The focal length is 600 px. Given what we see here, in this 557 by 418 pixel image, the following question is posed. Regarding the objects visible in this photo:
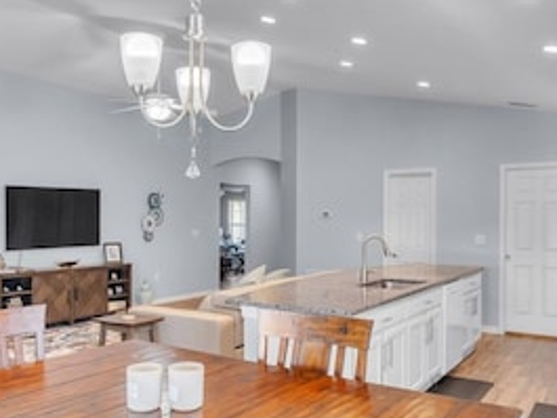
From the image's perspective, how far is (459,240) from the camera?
7560 mm

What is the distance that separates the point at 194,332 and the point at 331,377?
288 cm

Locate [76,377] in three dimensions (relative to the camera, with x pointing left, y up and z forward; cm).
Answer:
(65, -54, 191)

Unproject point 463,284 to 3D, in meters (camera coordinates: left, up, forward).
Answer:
(-1.67, -0.69, 5.44)

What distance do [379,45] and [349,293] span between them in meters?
2.11

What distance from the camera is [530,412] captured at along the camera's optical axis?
14.0 feet

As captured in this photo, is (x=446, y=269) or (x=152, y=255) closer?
(x=446, y=269)

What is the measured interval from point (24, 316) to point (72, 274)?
537 cm

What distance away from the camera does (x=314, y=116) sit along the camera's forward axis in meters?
8.38

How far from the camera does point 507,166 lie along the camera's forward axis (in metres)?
7.27

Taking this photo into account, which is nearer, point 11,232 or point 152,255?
point 11,232

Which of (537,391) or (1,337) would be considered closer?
(1,337)

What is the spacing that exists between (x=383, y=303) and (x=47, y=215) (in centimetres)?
513

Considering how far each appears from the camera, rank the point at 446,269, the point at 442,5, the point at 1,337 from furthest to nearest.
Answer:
the point at 446,269 > the point at 442,5 > the point at 1,337

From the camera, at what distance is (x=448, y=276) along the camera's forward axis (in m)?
5.13

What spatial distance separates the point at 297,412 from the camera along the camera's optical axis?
1591 mm

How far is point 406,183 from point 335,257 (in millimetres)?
1394

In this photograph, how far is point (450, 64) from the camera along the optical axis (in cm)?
509

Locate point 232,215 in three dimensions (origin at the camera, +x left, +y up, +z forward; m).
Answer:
(1.11, -0.16, 14.35)

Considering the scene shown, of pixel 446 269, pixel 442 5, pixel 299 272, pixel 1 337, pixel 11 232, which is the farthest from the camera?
pixel 299 272

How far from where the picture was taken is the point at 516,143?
7.21m

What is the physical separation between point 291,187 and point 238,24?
376 cm

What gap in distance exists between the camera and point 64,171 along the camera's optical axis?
7.68 meters
